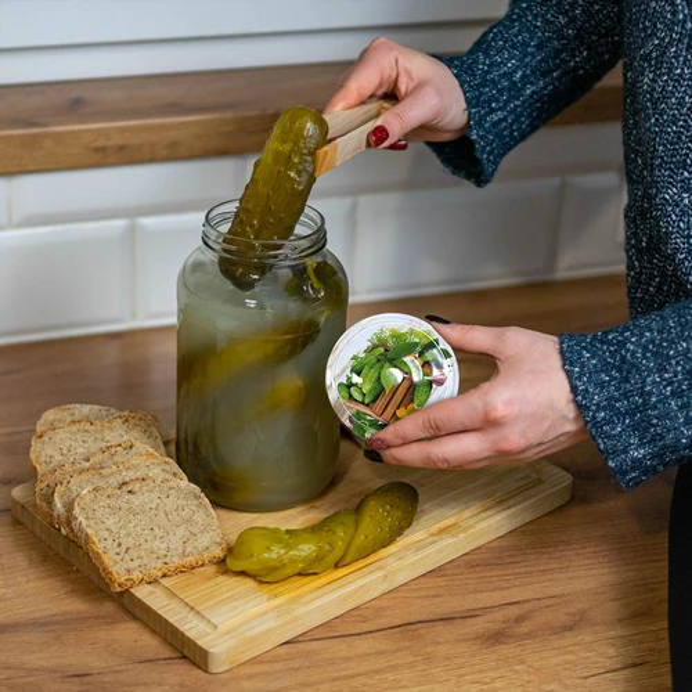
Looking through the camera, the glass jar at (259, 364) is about five feet away.
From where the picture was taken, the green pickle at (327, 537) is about five feet away.
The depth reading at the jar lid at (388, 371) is five feet.
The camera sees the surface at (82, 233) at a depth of six feet.
